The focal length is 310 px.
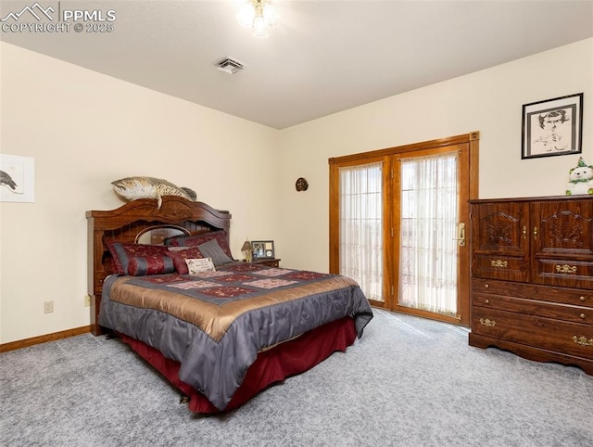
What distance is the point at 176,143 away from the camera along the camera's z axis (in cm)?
395

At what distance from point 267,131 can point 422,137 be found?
8.17 ft

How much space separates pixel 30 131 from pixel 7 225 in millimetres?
882

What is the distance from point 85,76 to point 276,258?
11.3ft

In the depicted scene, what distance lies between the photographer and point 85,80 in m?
3.20

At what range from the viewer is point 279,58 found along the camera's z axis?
118 inches

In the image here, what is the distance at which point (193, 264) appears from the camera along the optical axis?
325cm

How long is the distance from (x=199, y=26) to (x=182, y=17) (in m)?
0.14

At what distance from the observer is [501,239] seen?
2.72 meters

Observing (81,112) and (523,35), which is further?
(81,112)

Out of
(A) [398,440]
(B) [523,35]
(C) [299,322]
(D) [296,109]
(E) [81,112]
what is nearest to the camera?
(A) [398,440]

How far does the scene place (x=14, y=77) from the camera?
2.78 meters

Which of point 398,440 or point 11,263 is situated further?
point 11,263

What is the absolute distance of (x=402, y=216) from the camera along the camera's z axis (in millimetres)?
3857

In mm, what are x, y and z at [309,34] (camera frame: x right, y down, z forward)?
(105, -1585, 2617)

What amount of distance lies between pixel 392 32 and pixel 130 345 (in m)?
3.50

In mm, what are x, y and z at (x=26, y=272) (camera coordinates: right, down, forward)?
(-2462, 443, 2838)

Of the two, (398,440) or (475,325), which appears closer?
(398,440)

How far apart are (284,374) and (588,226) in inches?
99.2

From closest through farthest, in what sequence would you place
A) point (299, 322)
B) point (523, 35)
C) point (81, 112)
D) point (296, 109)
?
1. point (299, 322)
2. point (523, 35)
3. point (81, 112)
4. point (296, 109)

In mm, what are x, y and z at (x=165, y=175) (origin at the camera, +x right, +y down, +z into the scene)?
(-1622, -590, 3852)

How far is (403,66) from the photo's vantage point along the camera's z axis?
3.15 m

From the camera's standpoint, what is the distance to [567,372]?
7.69ft
